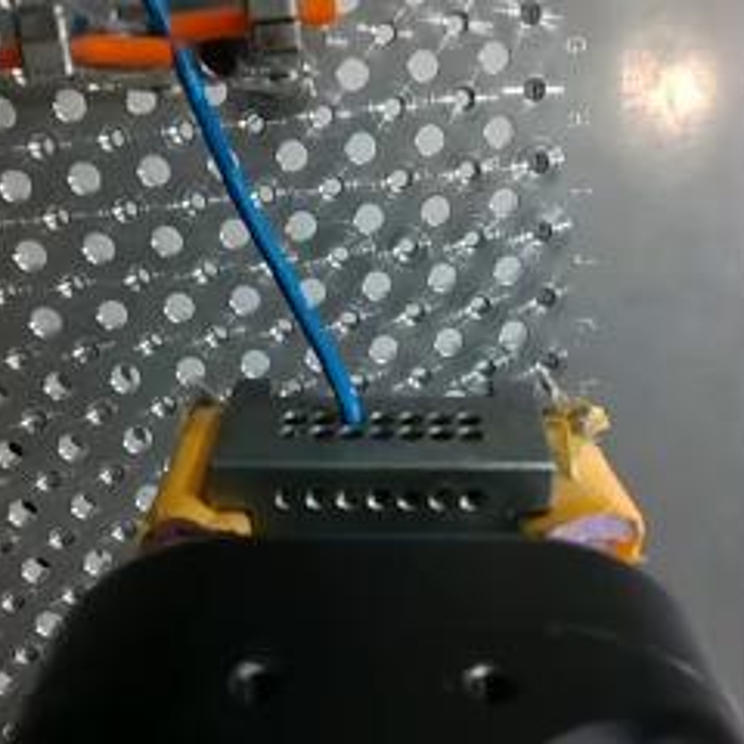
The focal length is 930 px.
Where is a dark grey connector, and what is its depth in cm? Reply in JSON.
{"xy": [376, 451], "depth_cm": 11.9}
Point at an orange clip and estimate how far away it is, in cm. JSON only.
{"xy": [144, 48], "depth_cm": 11.0}
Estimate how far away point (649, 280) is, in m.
0.284
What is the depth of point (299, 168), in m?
0.271
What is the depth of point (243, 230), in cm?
27.6
